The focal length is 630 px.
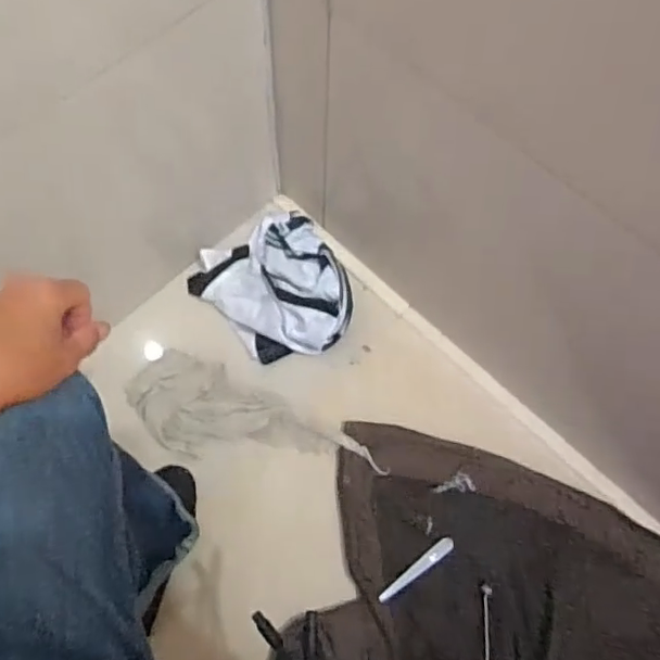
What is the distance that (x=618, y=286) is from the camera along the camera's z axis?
2.857 ft

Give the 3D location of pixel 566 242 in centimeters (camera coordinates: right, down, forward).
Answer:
(34.0, -12.5, 92.3)

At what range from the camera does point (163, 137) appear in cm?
90.6

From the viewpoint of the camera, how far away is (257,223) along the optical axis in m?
1.021

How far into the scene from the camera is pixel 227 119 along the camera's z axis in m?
0.956

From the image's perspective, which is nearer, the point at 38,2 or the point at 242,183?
the point at 38,2

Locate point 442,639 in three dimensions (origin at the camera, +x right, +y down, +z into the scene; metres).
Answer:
(0.140, 0.388, 0.776)

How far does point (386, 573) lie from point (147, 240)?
1.919 ft

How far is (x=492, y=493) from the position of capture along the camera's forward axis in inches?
33.30

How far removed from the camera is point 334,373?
0.926 meters

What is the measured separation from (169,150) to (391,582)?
2.208 feet

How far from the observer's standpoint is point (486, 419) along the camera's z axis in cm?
90.3

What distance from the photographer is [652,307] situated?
827 mm

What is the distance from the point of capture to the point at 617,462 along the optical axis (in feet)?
3.107

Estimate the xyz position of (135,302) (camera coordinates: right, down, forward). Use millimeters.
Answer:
(-296, -41, 947)

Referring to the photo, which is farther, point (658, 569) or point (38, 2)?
point (658, 569)

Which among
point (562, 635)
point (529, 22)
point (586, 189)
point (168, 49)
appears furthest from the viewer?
point (168, 49)

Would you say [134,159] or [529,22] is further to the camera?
[134,159]

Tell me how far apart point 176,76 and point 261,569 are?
684 mm

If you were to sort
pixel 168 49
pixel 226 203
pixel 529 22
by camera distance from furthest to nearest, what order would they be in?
pixel 226 203, pixel 168 49, pixel 529 22

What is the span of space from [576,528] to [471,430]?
0.606 ft

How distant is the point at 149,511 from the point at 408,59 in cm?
56.7

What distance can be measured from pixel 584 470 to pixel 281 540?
0.428 m
